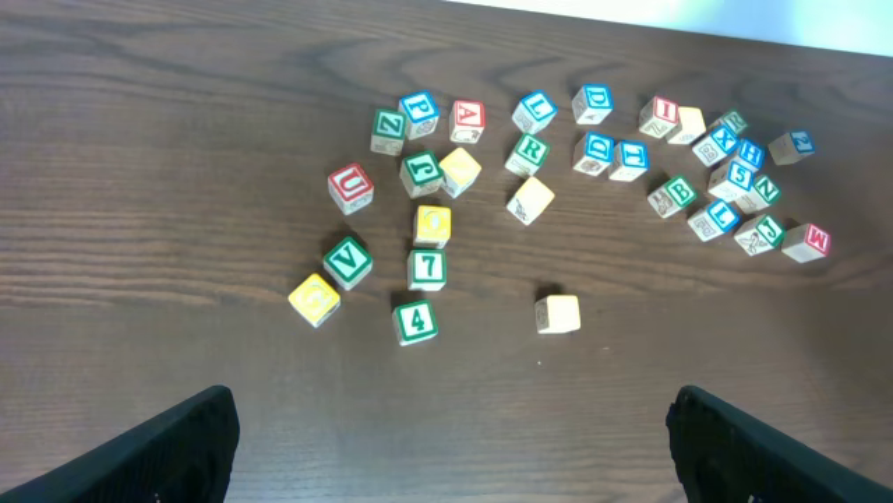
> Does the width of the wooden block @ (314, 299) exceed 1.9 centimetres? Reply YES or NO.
YES
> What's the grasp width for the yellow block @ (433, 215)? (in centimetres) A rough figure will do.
3 centimetres
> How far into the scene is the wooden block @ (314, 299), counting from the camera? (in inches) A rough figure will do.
14 inches
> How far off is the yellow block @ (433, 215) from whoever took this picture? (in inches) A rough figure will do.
16 inches
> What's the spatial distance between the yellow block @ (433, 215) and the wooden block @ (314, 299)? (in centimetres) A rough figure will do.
12 centimetres
